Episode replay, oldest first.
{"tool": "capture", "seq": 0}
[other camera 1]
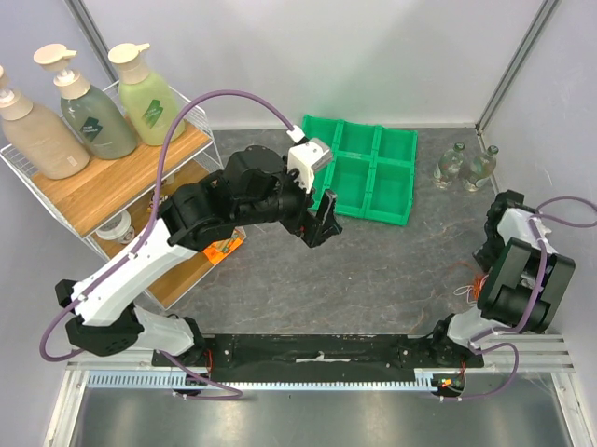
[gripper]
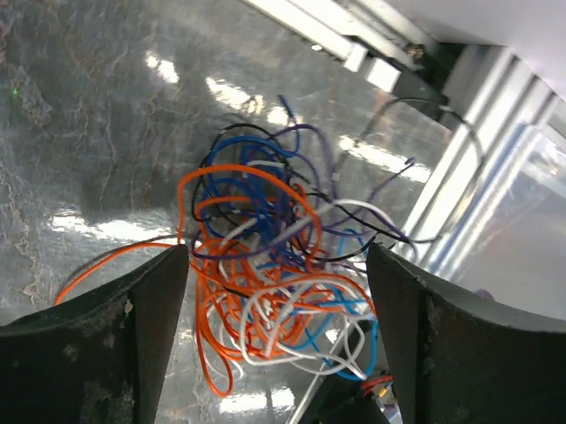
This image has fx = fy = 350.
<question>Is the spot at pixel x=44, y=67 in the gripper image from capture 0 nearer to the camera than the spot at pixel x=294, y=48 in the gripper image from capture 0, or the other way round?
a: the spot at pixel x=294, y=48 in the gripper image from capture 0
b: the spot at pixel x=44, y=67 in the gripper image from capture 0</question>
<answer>b</answer>
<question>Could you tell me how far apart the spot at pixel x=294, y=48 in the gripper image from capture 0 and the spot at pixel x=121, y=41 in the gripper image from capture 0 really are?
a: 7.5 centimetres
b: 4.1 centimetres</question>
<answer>a</answer>
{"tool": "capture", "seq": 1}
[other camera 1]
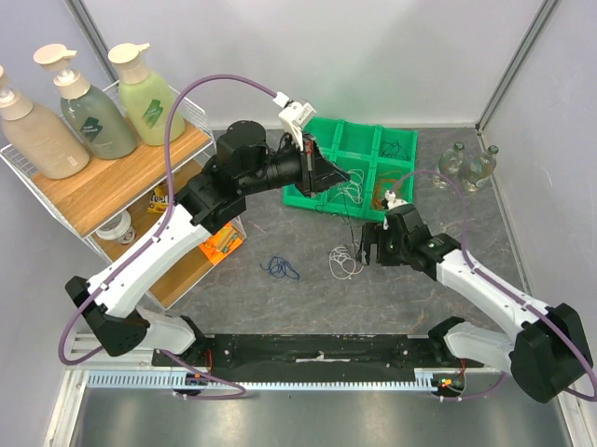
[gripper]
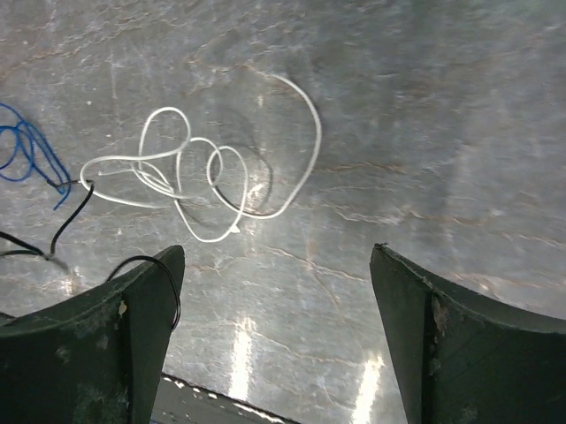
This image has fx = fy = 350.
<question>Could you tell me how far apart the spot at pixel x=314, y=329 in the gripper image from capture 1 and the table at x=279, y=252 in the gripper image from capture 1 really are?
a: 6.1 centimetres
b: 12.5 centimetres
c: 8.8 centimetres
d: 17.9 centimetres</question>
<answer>a</answer>
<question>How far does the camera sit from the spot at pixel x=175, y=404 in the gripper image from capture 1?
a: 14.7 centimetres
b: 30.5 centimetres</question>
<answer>b</answer>
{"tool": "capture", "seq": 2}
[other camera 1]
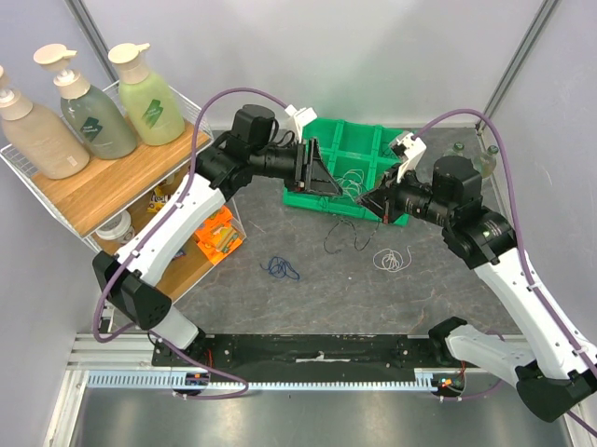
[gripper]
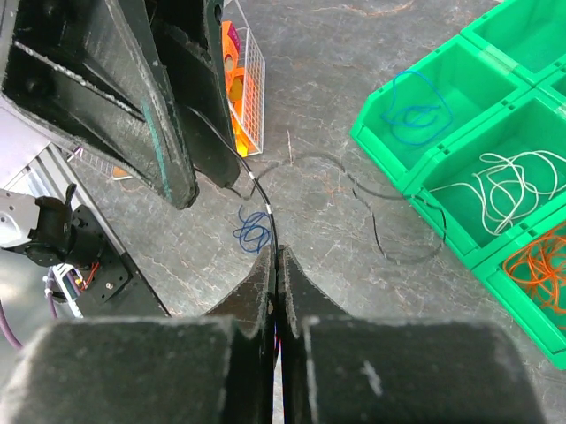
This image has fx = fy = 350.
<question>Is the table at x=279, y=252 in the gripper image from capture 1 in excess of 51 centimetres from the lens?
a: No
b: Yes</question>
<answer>a</answer>
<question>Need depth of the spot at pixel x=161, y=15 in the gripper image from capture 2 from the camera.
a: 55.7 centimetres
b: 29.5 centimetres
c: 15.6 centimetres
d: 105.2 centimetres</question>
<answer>c</answer>
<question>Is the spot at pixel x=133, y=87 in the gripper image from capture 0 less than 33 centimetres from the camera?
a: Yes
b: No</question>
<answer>a</answer>
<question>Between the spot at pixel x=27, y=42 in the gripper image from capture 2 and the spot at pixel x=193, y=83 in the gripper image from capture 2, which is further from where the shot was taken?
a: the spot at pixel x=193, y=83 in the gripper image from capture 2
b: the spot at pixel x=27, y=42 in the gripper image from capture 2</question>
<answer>a</answer>
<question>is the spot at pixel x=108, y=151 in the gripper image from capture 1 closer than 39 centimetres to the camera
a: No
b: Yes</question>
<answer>b</answer>
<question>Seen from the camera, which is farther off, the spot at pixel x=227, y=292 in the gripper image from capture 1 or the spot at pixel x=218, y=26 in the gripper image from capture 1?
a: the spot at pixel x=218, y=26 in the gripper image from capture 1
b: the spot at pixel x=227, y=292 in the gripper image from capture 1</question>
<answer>b</answer>
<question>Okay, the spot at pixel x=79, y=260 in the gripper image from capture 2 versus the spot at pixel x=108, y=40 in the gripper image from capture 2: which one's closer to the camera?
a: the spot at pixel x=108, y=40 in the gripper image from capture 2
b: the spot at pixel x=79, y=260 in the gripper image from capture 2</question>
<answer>a</answer>
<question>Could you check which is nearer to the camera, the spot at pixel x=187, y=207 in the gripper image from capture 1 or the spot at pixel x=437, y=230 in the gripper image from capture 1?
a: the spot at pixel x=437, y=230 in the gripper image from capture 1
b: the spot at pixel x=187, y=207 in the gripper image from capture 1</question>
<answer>a</answer>
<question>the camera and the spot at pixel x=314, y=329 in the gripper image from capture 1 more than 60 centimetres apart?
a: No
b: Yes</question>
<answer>a</answer>
